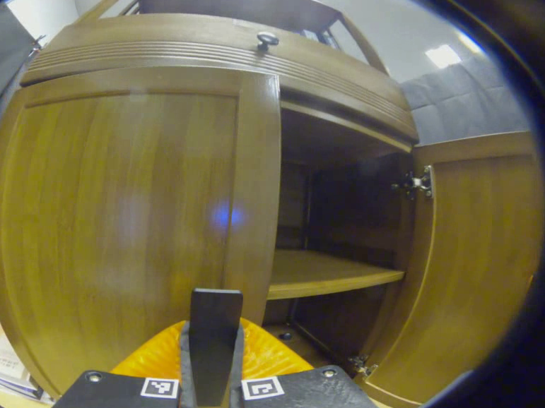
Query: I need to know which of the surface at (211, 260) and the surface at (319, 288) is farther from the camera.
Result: The surface at (319, 288)
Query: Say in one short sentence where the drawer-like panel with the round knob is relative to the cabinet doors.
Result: The panel with the round knob is above the cabinet doors.
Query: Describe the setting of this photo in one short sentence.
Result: It is an indoor room, seen from close in front of a piece of furniture.
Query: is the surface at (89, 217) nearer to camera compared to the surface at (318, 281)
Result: Yes
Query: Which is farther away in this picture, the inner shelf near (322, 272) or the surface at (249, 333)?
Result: The inner shelf near (322, 272)
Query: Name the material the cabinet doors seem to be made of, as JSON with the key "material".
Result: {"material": "wood"}
